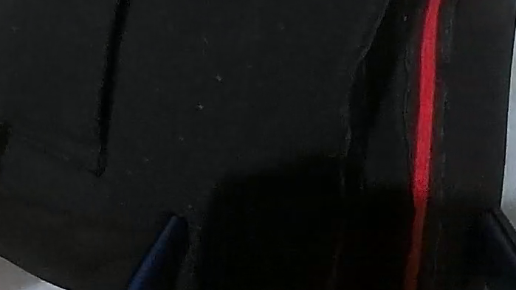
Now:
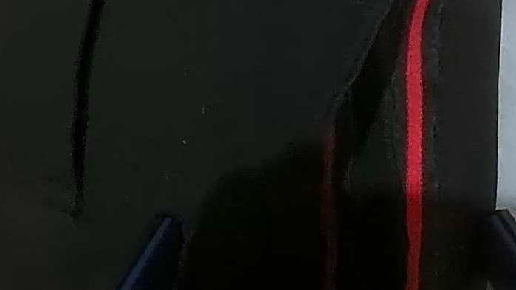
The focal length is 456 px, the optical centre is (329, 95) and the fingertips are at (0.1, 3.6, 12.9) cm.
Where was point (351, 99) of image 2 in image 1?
[363, 74]
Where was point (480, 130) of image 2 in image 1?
[490, 108]
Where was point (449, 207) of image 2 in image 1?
[454, 186]
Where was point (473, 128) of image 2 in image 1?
[484, 105]
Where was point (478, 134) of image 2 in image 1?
[489, 112]
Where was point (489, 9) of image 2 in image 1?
out of view
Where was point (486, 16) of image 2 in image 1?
[502, 4]
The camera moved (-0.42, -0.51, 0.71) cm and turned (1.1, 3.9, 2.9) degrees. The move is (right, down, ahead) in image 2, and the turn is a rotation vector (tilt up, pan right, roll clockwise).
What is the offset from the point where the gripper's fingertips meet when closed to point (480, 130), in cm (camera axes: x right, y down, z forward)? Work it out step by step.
In image 1: (490, 108)
Lens distortion: small
Corrected for the turn = (490, 108) rotated by (-1.1, -3.9, -2.9) degrees = (457, 109)
Disparity in x = 457 - 480 = -23 px
Pixels from centre = 457 - 329 = 128 px
Depth = (focal length * move right - pixels from centre * move ahead) / disparity = (456 * (-0.42) - 128 * 0.71) / (-23) = (-191.52 - 90.88) / (-23) = -282.4 / (-23) = 12.3 cm
Right of the camera = (x - centre x) * depth / focal length = (480 - 329) * 12.3 / 456 = 4.1 cm
Down from the camera = (y - centre y) * depth / focal length = (130 - 95) * 12.3 / 456 = 0.9 cm
From the fingertips = (right, down, depth) - fingertips = (4.1, 0.9, 12.3) - (0.1, 3.6, 12.9) = (4.0, -2.7, -0.6) cm
Between the fingers? no
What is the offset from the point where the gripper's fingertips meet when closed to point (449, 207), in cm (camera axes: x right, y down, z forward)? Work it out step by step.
In image 1: (454, 186)
Lens distortion: too large to triangulate
Depth ~ 11.4 cm
Right of the camera = (x - centre x) * depth / focal length = (449 - 329) * 11.4 / 456 = 3.0 cm
Down from the camera = (y - centre y) * depth / focal length = (207 - 95) * 11.4 / 456 = 2.8 cm
From the fingertips = (right, down, depth) - fingertips = (3.0, 2.8, 11.4) - (0.1, 3.6, 12.9) = (2.9, -0.8, -1.5) cm
Between the fingers? maybe
